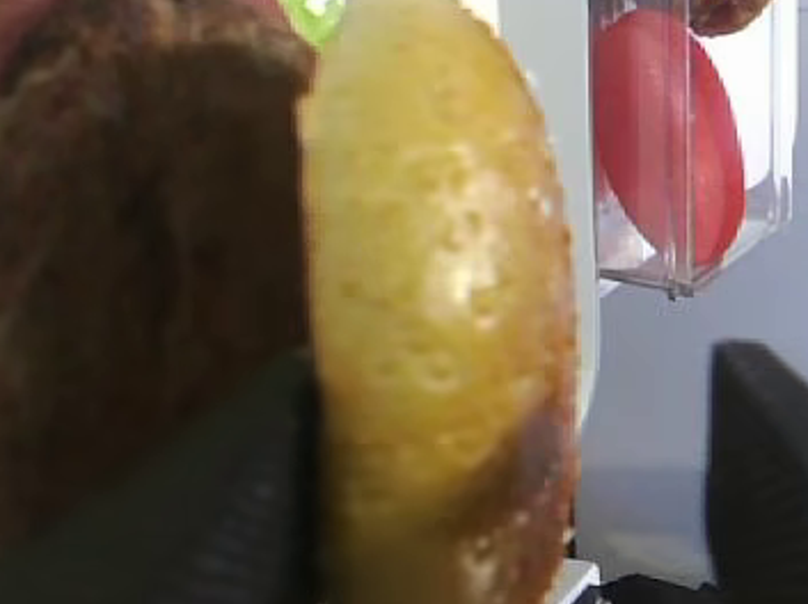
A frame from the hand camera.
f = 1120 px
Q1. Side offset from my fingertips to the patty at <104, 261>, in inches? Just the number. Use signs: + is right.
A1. -1.9

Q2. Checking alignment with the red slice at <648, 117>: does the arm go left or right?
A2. right

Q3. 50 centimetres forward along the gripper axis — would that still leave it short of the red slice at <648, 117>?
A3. no

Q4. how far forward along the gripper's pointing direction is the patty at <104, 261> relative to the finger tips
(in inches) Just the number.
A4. 0.6

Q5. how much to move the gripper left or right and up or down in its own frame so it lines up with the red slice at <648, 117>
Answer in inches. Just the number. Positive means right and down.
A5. (1.6, 0.9)

